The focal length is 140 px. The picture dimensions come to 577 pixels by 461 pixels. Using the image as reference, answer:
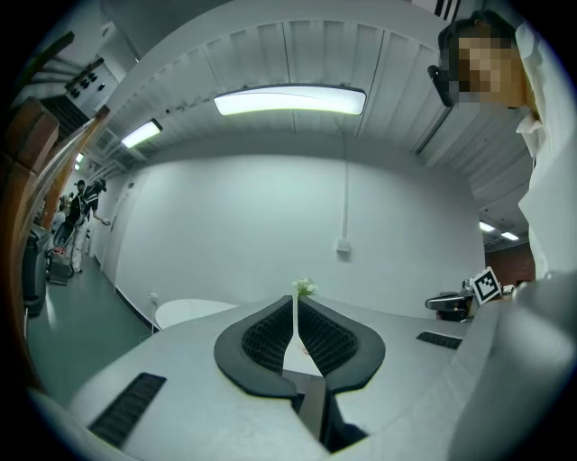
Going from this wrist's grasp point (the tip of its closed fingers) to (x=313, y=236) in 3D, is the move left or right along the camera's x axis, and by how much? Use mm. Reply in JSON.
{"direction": "right", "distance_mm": 164}

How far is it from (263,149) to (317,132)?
645 mm

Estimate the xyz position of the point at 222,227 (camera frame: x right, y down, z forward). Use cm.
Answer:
(-61.8, -2.5, 115.1)

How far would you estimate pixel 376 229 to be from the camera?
1001 millimetres

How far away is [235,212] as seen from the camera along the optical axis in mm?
1174

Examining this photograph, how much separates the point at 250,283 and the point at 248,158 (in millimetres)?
1244

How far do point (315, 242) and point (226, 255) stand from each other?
2.430 ft

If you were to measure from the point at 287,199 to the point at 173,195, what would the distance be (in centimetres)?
144.4

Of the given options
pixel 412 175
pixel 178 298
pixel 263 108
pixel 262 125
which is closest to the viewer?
pixel 263 108

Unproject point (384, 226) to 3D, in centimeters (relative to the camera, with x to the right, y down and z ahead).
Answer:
(77.0, -3.0, 99.9)

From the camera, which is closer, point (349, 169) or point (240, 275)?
point (240, 275)

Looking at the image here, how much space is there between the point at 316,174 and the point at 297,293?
3.362 feet

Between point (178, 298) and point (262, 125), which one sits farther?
point (262, 125)

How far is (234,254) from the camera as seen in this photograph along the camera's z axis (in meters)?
1.069

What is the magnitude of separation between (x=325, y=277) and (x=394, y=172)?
48.60 inches

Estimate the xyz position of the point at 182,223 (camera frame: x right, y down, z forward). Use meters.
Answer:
(-1.147, -0.068, 1.223)

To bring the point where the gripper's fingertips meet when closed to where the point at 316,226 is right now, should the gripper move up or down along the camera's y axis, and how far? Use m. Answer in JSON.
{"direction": "up", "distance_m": 0.082}

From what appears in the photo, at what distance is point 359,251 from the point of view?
972 mm

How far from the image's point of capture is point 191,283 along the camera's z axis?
103.6 cm

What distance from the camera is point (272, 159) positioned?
1297 mm

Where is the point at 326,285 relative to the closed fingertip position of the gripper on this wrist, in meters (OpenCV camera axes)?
(0.250, 0.351, 0.821)

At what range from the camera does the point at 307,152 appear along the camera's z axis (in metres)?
1.278

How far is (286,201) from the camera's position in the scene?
1149 millimetres

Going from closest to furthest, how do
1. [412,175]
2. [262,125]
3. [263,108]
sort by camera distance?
1. [263,108]
2. [412,175]
3. [262,125]

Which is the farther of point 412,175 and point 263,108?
point 412,175

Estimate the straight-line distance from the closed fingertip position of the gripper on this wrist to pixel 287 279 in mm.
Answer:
921

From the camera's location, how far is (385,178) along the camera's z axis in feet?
3.658
